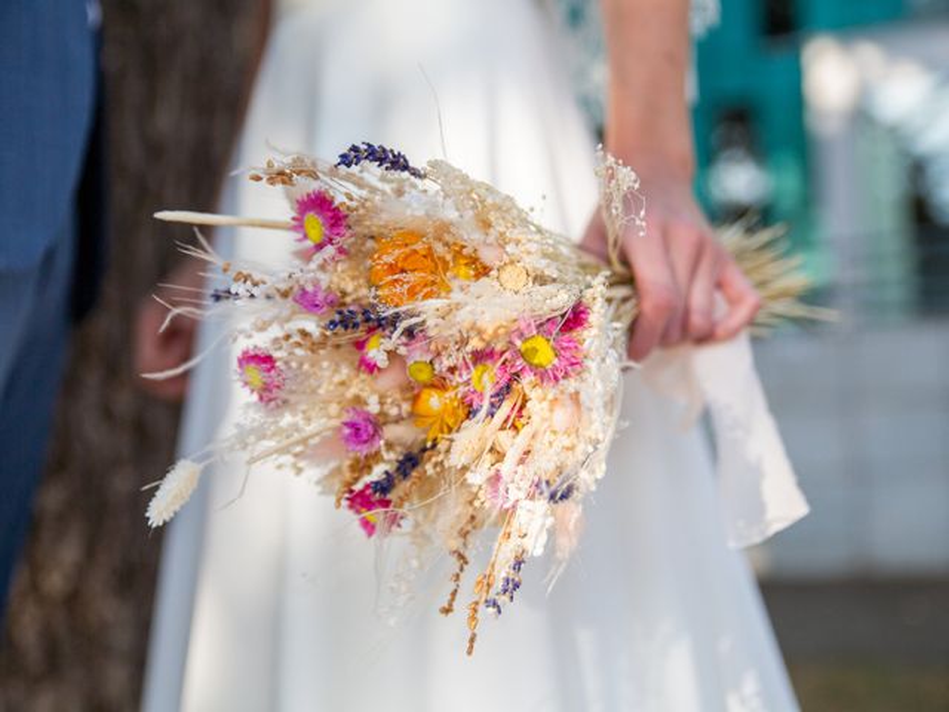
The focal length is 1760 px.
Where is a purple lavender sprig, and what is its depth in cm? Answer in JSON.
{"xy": [378, 159], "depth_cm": 97.7}
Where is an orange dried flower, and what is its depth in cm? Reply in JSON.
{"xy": [407, 269], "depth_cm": 99.3}
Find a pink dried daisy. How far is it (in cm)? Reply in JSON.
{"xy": [546, 353], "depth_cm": 95.9}
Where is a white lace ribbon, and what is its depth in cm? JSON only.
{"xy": [734, 435], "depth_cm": 114.8}
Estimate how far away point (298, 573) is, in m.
1.152
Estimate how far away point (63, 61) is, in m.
1.082
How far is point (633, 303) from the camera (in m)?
1.076
